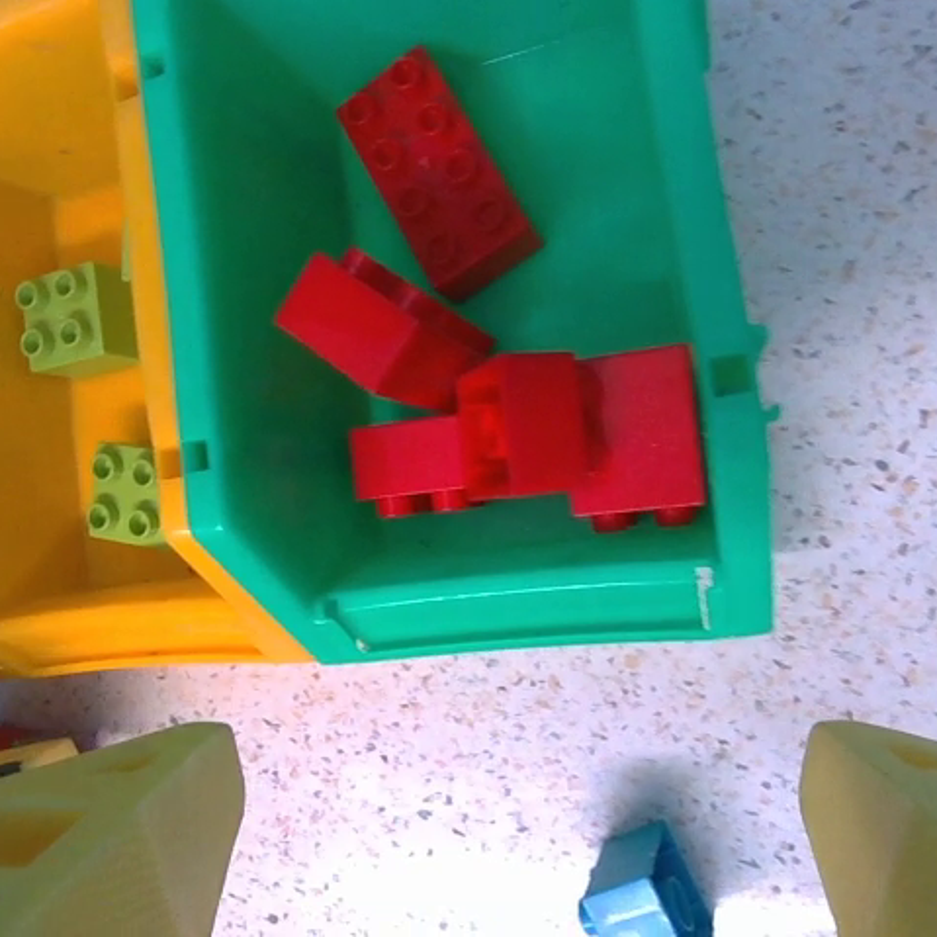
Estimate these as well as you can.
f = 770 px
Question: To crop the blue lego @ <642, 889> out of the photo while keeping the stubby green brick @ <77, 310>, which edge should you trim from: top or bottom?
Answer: bottom

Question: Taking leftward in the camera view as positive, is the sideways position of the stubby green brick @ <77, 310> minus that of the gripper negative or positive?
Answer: positive

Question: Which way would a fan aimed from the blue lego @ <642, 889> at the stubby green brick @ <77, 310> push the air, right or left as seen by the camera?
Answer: left

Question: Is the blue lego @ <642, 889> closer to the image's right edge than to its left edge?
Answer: yes

